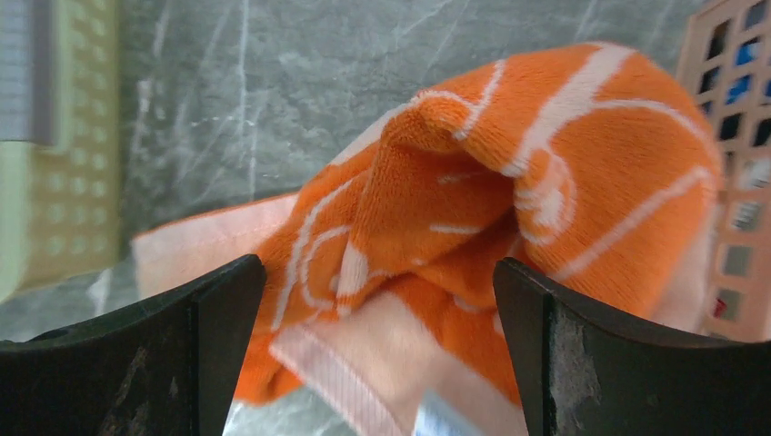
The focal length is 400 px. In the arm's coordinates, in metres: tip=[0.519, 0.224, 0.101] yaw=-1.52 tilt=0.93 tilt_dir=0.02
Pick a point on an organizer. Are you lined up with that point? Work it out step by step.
Organizer: at (60, 174)
Spot straight below the gripper: (377, 263)
Offset right in the picture: about -0.141 m
Offset up in the picture: about 0.037 m
Picture right, in the arm's axes = (cos(yaw), sin(yaw)) = (cos(-1.52), sin(-1.52)) = (0.051, -0.999)
Picture up, in the arm's axes = (-sin(yaw), cos(yaw)) = (0.999, 0.051)
Move = offset right * picture right + offset up * picture up = -0.141 * (0.051, -0.999) + 0.037 * (0.999, 0.051) = (0.030, 0.143) m
Goal = tip + move = (0.519, 0.224) + (0.030, 0.143) = (0.549, 0.367) m
Distance to move = sqrt(0.030^2 + 0.143^2) = 0.146 m
Lined up (within 0.02 m)? 0.146 >= 0.02, so no
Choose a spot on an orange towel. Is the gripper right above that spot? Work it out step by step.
Orange towel: at (545, 163)
Spot straight below the gripper: (377, 263)
Offset right in the picture: about 0.055 m
Offset up in the picture: about 0.034 m
Picture right, in the arm's axes = (cos(yaw), sin(yaw)) = (cos(-1.52), sin(-1.52)) = (0.051, -0.999)
Picture up, in the arm's axes = (-sin(yaw), cos(yaw)) = (0.999, 0.051)
Move = offset right * picture right + offset up * picture up = 0.055 * (0.051, -0.999) + 0.034 * (0.999, 0.051) = (0.037, -0.053) m
Goal = tip + move = (0.519, 0.224) + (0.037, -0.053) = (0.556, 0.171) m
Distance to move = sqrt(0.037^2 + (-0.053)^2) = 0.065 m
Lined up (within 0.02 m)? 0.065 >= 0.02, so no
